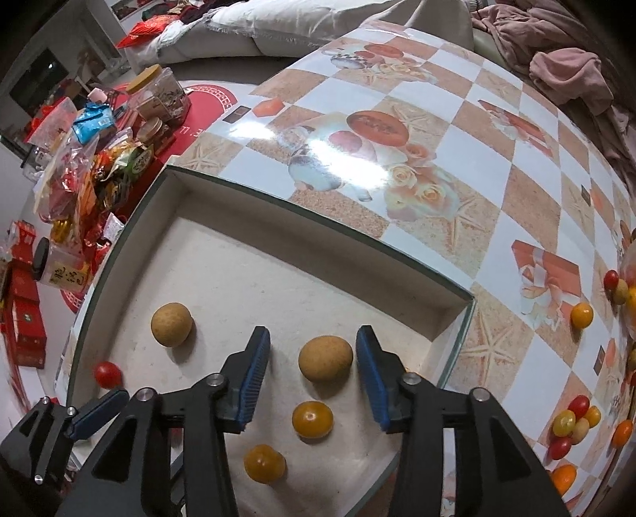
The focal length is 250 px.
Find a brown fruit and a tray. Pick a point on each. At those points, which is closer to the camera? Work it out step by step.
Brown fruit: pixel (325, 359), depth ≈ 10.5 cm
Tray: pixel (254, 207), depth ≈ 13.9 cm
Depths: 10.5 < 13.9
Answer: brown fruit
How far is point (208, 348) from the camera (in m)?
0.137
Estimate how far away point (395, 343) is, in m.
0.127
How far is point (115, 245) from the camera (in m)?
0.130
